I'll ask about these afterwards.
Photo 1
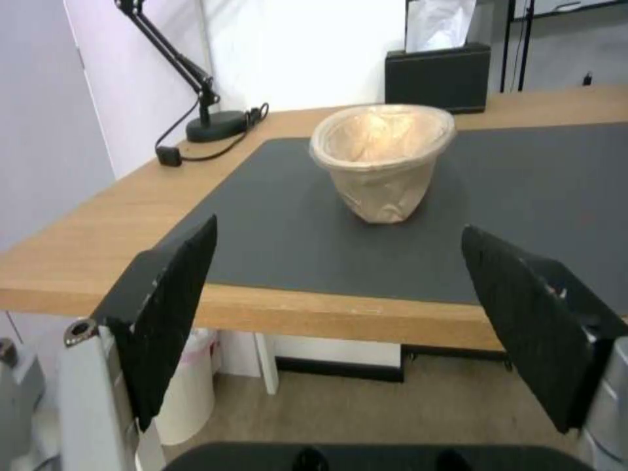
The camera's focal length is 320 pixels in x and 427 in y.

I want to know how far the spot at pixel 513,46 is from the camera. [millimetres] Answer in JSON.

{"answer_mm": 2359}

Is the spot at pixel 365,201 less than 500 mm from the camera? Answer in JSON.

{"answer": true}

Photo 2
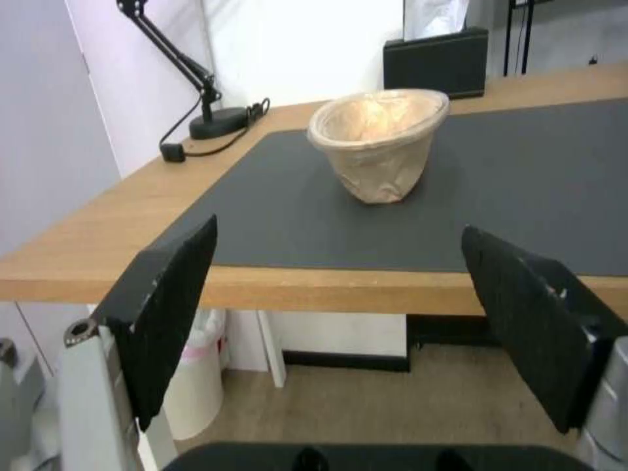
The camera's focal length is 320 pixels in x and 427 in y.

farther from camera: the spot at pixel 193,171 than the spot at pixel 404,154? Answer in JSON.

{"answer": true}

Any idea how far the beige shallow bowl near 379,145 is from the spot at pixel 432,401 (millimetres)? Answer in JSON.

{"answer_mm": 1030}

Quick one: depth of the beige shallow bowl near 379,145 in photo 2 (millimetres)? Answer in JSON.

{"answer_mm": 273}

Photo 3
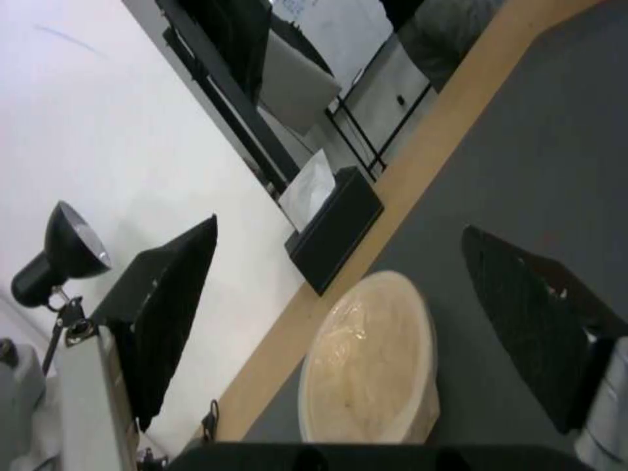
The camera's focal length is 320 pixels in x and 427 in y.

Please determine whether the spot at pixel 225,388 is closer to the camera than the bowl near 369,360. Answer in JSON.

{"answer": false}

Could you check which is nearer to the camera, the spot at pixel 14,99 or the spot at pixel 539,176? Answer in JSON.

{"answer": "spot at pixel 539,176"}

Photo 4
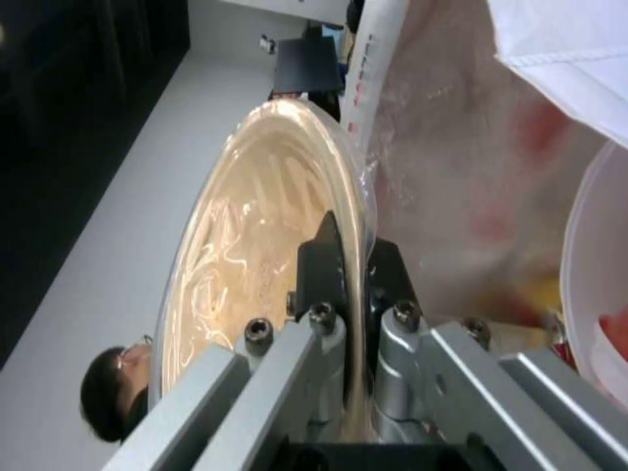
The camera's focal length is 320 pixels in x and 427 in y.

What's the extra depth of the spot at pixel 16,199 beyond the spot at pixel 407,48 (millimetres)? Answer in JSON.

{"answer_mm": 2635}

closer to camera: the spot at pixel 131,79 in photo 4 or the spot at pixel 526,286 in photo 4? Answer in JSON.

{"answer": "spot at pixel 526,286 in photo 4"}

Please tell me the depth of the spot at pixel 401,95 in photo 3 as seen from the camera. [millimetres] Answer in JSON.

{"answer_mm": 3009}

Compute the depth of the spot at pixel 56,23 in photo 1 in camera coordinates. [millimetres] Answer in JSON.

{"answer_mm": 853}

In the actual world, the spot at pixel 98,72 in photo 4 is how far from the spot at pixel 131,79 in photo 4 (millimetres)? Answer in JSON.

{"answer_mm": 366}

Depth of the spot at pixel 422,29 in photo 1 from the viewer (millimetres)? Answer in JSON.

{"answer_mm": 642}

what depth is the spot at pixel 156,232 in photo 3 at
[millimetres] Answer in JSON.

{"answer_mm": 732}

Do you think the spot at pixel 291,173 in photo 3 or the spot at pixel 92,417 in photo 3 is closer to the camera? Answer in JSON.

{"answer": "spot at pixel 92,417 in photo 3"}

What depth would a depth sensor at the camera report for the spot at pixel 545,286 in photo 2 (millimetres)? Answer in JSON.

{"answer_mm": 81}

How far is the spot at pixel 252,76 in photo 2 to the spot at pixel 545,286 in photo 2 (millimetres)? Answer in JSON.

{"answer_mm": 899}

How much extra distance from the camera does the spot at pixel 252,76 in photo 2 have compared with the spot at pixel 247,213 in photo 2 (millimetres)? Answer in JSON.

{"answer_mm": 486}

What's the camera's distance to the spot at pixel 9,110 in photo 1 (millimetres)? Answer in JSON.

{"answer_mm": 752}

